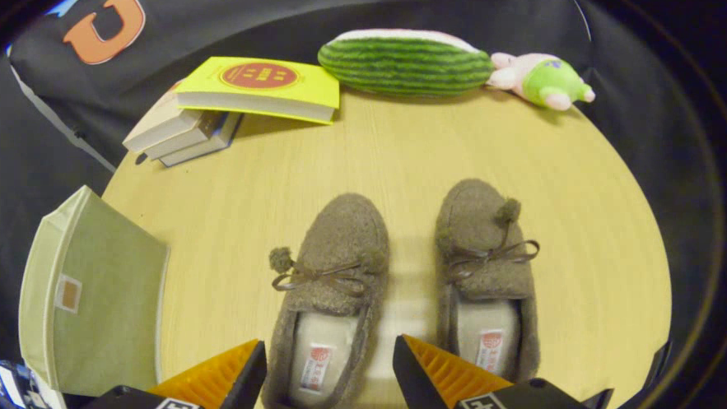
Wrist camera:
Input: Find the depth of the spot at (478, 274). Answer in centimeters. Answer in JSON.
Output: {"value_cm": 18.1}
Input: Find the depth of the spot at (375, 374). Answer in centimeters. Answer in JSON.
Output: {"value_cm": 18.3}
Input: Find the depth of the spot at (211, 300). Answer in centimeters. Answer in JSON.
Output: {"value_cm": 24.9}
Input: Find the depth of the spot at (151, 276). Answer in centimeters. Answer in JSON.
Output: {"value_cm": 26.2}
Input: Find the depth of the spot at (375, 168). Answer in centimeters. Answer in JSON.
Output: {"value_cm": 34.8}
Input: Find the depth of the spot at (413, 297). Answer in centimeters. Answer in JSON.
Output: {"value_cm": 23.0}
